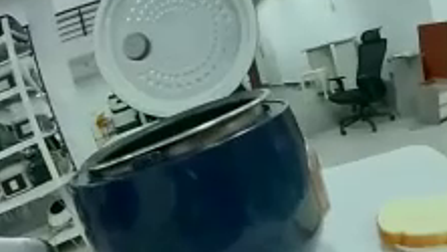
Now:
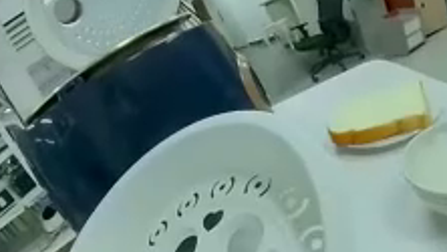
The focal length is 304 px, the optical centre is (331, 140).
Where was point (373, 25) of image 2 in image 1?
[409, 89]
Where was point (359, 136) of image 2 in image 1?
[409, 239]
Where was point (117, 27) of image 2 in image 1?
[184, 75]
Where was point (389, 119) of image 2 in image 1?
[441, 230]
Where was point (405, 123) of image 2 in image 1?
out of view
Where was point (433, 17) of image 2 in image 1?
out of view
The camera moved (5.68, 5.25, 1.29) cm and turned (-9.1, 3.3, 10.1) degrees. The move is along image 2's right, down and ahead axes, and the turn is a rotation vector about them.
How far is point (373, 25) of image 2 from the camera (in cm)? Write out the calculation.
Same point in image 1: (409, 89)
Lens distortion: too large to triangulate
Depth by eye: about 317.7 cm
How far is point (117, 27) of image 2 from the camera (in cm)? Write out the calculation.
Same point in image 1: (184, 75)
Lens distortion: too large to triangulate
Depth by eye: about 41.8 cm
